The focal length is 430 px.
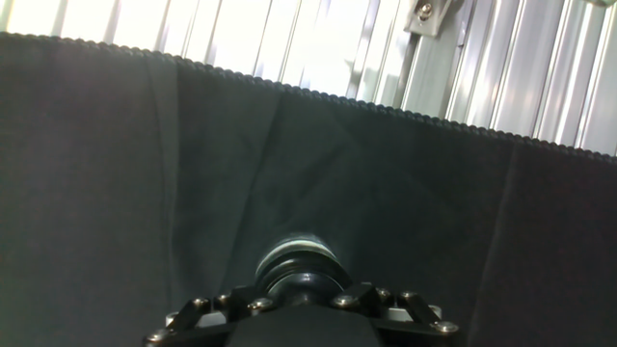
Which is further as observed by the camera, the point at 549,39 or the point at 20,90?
the point at 549,39

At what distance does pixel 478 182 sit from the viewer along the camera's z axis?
35.8cm

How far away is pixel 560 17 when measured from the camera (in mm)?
359

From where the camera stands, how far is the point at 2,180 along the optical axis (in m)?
0.333

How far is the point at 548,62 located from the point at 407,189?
15.6 centimetres

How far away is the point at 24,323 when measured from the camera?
1.096 ft

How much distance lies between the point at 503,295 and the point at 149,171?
304 millimetres

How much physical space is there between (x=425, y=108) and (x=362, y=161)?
6.7 cm

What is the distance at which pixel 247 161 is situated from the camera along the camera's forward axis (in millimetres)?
347

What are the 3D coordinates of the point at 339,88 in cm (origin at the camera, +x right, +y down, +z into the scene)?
(2.3, -6.6, 35.2)

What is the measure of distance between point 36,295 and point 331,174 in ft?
0.806

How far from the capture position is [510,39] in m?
0.358

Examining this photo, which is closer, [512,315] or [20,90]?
[20,90]

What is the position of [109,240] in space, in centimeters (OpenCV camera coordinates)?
(-15.6, 5.5, 33.9)

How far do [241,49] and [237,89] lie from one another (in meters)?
0.032

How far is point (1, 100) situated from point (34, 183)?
0.223 feet

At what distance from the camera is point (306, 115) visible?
349 millimetres

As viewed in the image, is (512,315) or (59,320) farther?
(512,315)

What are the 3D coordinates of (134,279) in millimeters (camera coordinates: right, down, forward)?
(-137, 85, 341)

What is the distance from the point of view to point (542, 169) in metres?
0.361

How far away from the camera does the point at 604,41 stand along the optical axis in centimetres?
36.1
